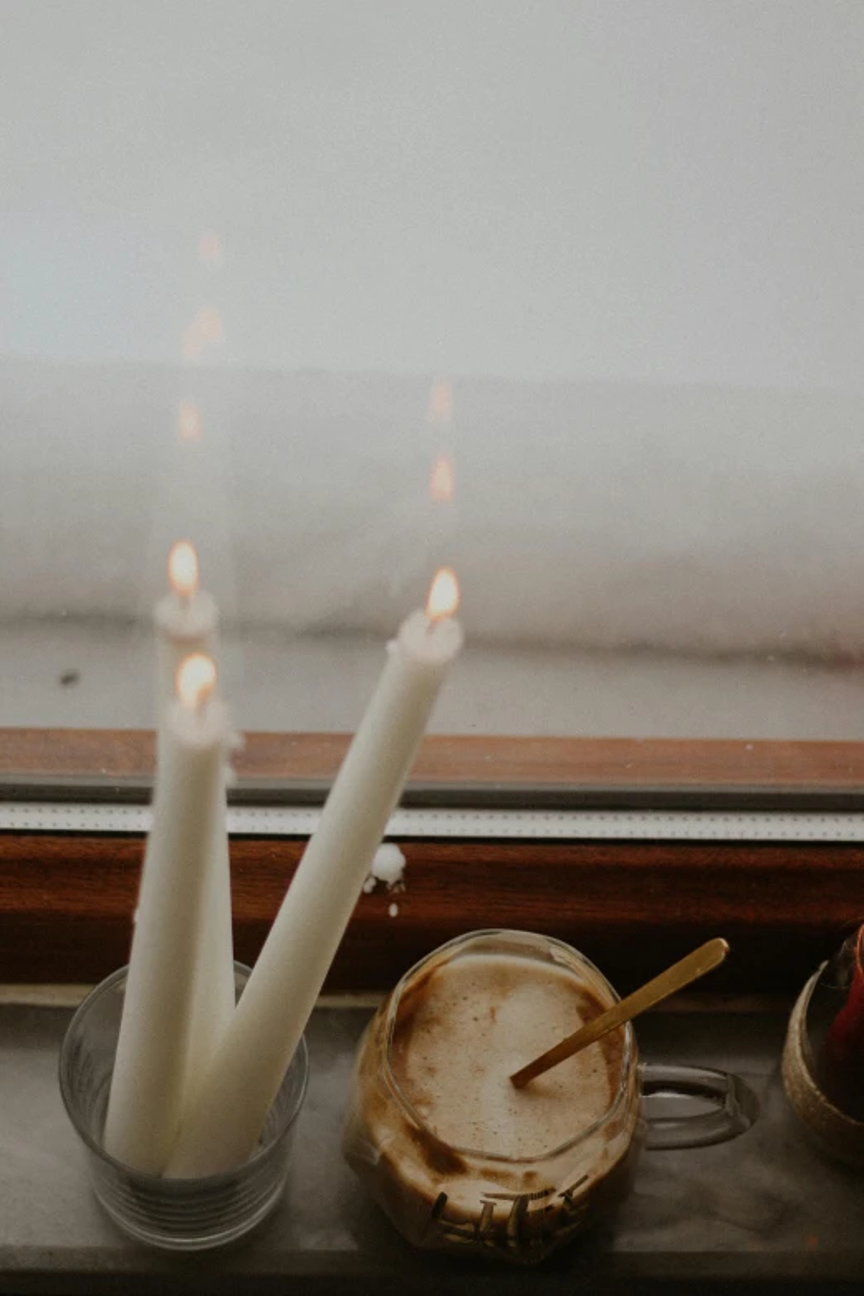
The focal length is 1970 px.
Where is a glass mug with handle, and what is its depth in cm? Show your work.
Location: (505, 1132)
Edges: (350, 1096), (753, 1109)
Size in the image = √((753 - 350)² + (1109 - 1096)²) = 403 px
Physical size ≈ 13.3 cm
Distance from the camera = focal length × physical size / size in the image = 1970 × 13.3 / 403 = 65.0 cm
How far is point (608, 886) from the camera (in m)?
0.73
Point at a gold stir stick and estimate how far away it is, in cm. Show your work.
Location: (628, 1008)
Edges: (513, 1083), (725, 944)
Size in the image = √((725 - 513)² + (1083 - 944)²) = 254 px
Physical size ≈ 7.8 cm
Distance from the camera = focal length × physical size / size in the image = 1970 × 7.8 / 254 = 60.5 cm
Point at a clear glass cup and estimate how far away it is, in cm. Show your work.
Location: (505, 1182)
Edges: (346, 1152), (753, 1106)
Size in the image = √((753 - 346)² + (1152 - 1106)²) = 410 px
Physical size ≈ 13.3 cm
Distance from the camera = focal length × physical size / size in the image = 1970 × 13.3 / 410 = 63.9 cm
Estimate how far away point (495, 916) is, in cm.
73.7
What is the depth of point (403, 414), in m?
0.70
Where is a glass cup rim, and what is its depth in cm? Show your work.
Location: (568, 954)
Edges: (396, 984), (618, 1106)
Size in the image = √((618 - 396)² + (1106 - 984)²) = 253 px
Physical size ≈ 8.3 cm
Distance from the camera = focal length × physical size / size in the image = 1970 × 8.3 / 253 = 64.6 cm
